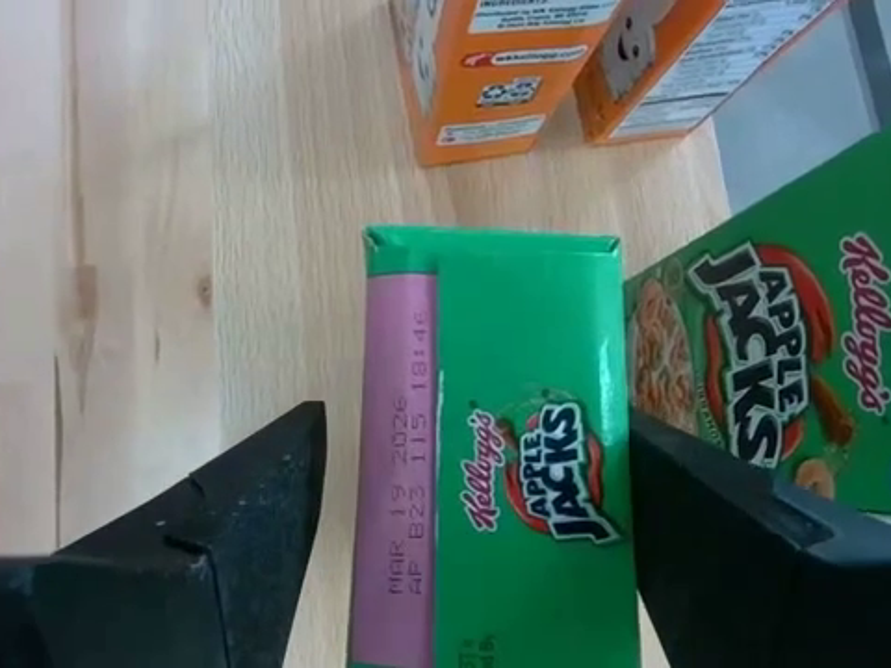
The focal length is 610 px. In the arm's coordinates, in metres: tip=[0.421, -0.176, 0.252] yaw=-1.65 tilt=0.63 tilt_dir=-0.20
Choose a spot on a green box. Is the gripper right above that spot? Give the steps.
Green box: pixel (823, 321)
Spot straight below the gripper: (477, 434)
Offset right in the image ≈ 0.074 m
Offset up in the image ≈ 0.024 m
Image right, in the arm's axes = (cos(yaw), sin(yaw)) = (cos(-1.65), sin(-1.65)) = (-0.079, -0.997)
Image up, in the arm's axes = (-sin(yaw), cos(yaw)) = (0.997, -0.079)
Move = offset right × image right + offset up × image up = 0.074 × (-0.079, -0.997) + 0.024 × (0.997, -0.079) = (0.018, -0.076) m
Goal = tip + move = (0.421, -0.176) + (0.018, -0.076) = (0.439, -0.252) m
Distance to move = √(0.018² + (-0.076)²) = 0.078 m
Lined up (within 0.02 m)? 0.078 ≥ 0.02, so no
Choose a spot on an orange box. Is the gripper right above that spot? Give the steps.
Orange box: pixel (492, 54)
Spot straight below the gripper: (477, 434)
Offset right in the image ≈ 0.010 m
Offset up in the image ≈ 0.100 m
Image right, in the arm's axes = (cos(yaw), sin(yaw)) = (cos(-1.65), sin(-1.65)) = (-0.079, -0.997)
Image up, in the arm's axes = (-sin(yaw), cos(yaw)) = (0.997, -0.079)
Move = offset right × image right + offset up × image up = 0.010 × (-0.079, -0.997) + 0.100 × (0.997, -0.079) = (0.099, -0.018) m
Goal = tip + move = (0.421, -0.176) + (0.099, -0.018) = (0.520, -0.194) m
Distance to move = √(0.099² + (-0.018)²) = 0.101 m
Lined up (within 0.02 m)? 0.101 ≥ 0.02, so no
